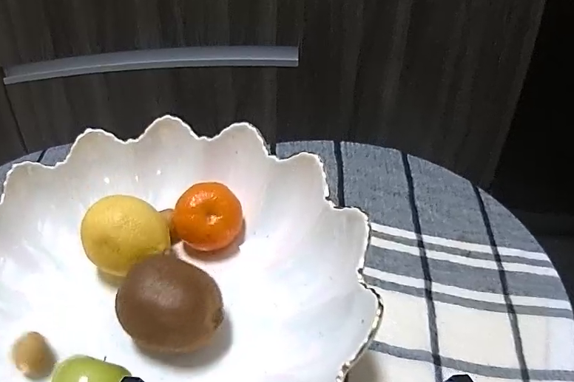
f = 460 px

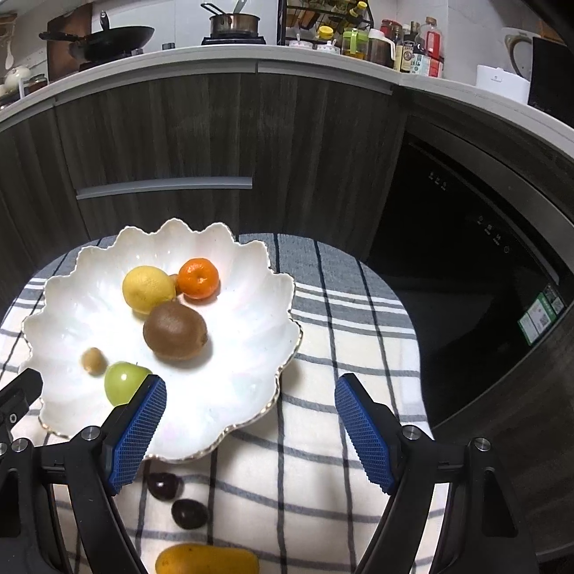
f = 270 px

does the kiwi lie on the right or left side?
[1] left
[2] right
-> 1
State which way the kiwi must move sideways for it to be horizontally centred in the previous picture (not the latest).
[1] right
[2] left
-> 1
